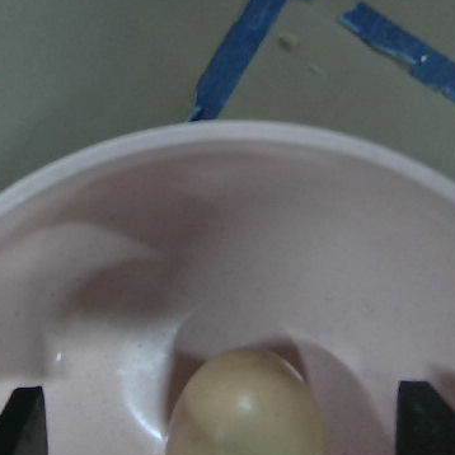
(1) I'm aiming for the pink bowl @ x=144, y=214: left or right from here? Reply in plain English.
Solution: From the hand's current position, the pink bowl @ x=144, y=214 is to the left.
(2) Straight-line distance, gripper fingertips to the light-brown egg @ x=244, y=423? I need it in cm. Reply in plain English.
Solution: Straight-line range from the fingertips to the light-brown egg @ x=244, y=423: 1.5 cm.
